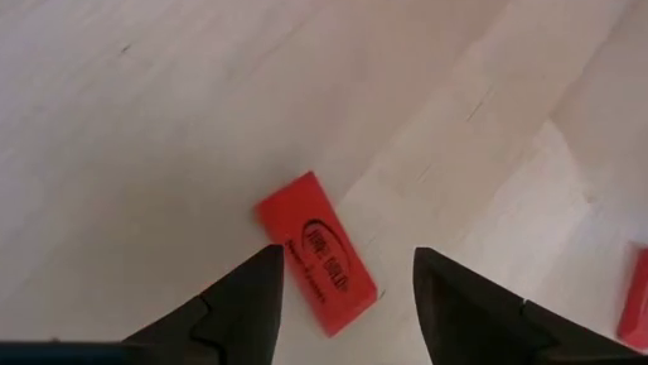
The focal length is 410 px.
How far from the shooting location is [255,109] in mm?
118

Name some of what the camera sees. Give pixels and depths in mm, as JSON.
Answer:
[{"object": "flat red block", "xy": [315, 251], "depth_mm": 118}]

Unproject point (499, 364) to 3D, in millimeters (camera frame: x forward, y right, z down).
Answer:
(66, 28, 29)

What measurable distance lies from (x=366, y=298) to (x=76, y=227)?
0.083m

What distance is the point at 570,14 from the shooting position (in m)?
0.181

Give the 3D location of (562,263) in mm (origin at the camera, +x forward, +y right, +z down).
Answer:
(178, 103, 35)

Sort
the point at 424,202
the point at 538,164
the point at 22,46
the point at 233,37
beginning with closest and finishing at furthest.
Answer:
the point at 22,46
the point at 233,37
the point at 424,202
the point at 538,164

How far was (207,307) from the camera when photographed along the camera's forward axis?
6.8 centimetres

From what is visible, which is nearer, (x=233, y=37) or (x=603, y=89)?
(x=233, y=37)

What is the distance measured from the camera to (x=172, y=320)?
0.063m

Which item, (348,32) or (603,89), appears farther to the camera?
(603,89)

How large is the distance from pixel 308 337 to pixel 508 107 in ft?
0.381

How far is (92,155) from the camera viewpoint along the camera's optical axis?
9.9 centimetres

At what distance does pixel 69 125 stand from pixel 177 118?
0.084 ft

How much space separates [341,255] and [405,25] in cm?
8.1

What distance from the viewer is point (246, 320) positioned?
0.221ft

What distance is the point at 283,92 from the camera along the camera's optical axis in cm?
12.2

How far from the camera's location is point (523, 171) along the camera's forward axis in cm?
16.7
